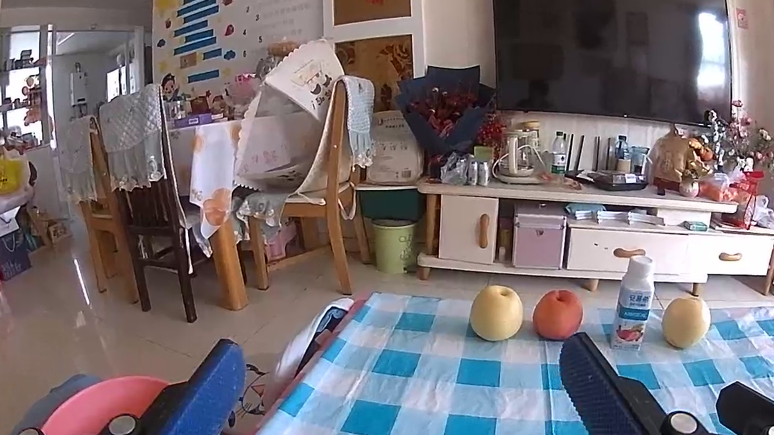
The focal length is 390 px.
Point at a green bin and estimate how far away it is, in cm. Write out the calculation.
Location: (394, 243)
Endpoints: (393, 219), (393, 273)
Apparent size = 273 − 219 = 54 px
Real size ≈ 27.3 cm
Depth = focal length × real size ÷ apparent size = 390 × 27.3 ÷ 54 = 197.2 cm
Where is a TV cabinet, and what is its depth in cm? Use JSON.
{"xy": [601, 228], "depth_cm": 152.3}
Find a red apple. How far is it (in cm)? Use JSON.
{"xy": [558, 314], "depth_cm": 54.6}
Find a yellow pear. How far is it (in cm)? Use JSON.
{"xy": [687, 321], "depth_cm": 47.1}
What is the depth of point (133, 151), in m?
1.203
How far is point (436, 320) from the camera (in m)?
0.646
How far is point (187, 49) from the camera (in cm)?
225.2
